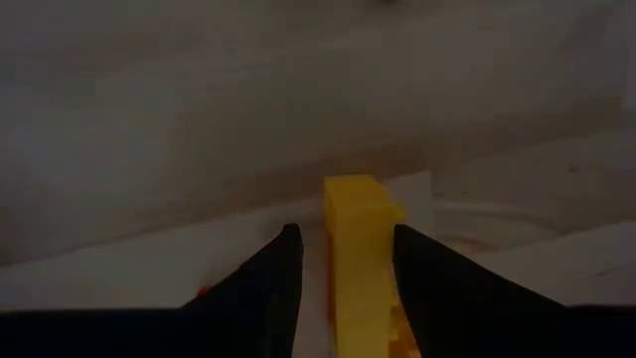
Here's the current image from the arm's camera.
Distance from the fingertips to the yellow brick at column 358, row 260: 0.8 centimetres.
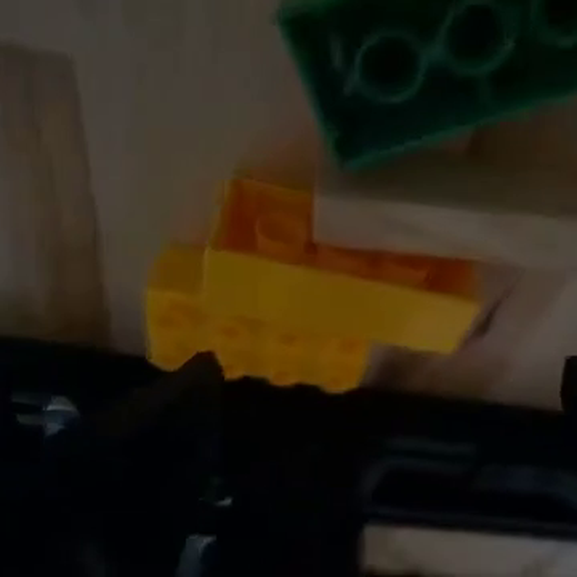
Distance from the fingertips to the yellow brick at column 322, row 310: 2.7 centimetres.
